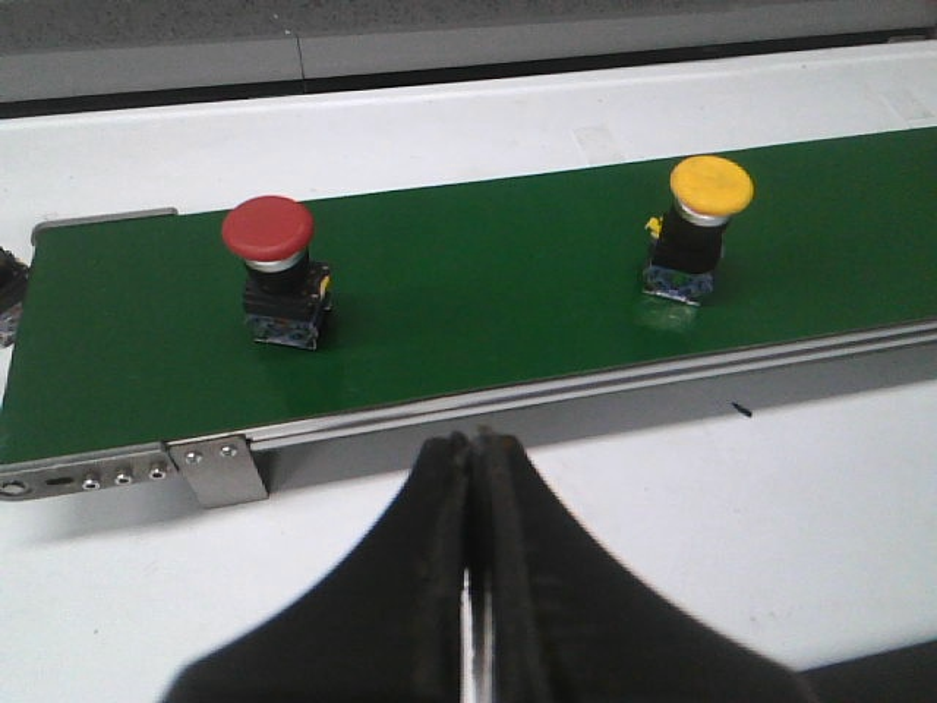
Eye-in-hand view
To slide the red button at (x=268, y=227) toward the yellow button at (x=713, y=186), which way do I push it, right or left, from the camera's view?

Right

Turning the picture a quarter turn counterclockwise, is the yellow button at (x=713, y=186) then above or below the red button at (x=268, y=227)?

Above

